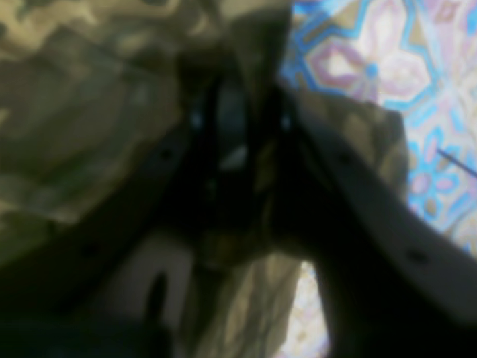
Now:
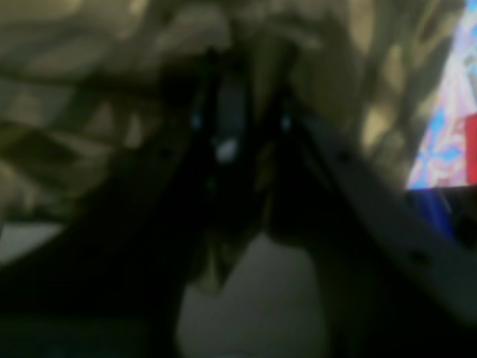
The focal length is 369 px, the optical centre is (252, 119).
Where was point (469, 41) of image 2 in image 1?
hidden
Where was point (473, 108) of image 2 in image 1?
hidden
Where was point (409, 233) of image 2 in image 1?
on the gripper
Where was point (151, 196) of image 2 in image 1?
on the gripper
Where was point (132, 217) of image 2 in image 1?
on the gripper
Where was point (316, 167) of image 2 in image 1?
on the gripper
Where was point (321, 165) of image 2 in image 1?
on the gripper
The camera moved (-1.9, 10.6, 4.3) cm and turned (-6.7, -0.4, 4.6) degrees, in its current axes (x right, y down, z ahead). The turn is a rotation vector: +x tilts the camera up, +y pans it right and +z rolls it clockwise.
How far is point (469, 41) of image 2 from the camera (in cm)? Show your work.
Match in image 1: hidden, so can't triangulate
Depth by eye ≈ 22.7 cm
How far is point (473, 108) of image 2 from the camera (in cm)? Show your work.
Match in image 1: hidden, so can't triangulate
Depth by eye ≈ 25.0 cm
